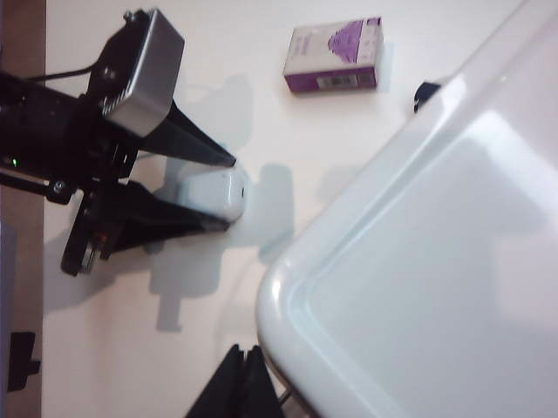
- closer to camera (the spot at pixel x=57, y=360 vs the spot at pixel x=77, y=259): The spot at pixel x=77, y=259
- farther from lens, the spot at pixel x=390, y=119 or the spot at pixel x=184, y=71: The spot at pixel x=184, y=71
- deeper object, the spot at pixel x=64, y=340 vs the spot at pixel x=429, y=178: The spot at pixel x=64, y=340
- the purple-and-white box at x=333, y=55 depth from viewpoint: 31.5 cm
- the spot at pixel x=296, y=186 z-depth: 30.2 cm
